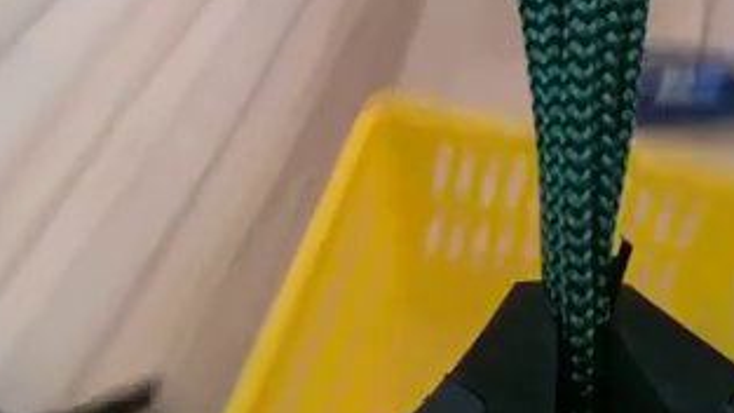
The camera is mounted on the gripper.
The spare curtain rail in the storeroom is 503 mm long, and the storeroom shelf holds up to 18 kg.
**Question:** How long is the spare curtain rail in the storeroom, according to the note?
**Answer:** 503 mm

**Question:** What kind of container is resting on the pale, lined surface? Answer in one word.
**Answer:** Basket

**Question:** What is the distance between the yellow basket @ (x=460, y=266) and pixel (x=589, y=301), measured point to point in m? Just the number.
**Answer:** 0.132

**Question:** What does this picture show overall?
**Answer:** A green braided cord hangs in front of a yellow plastic basket with slots in its side, which sits on a pale surface with lines across it.

**Question:** What is the depth separation between the yellow basket @ (x=460, y=266) and pixel (x=266, y=177), the farther of the two in m? Just the number.
**Answer:** 0.044

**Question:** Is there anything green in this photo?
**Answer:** Yes, there is.

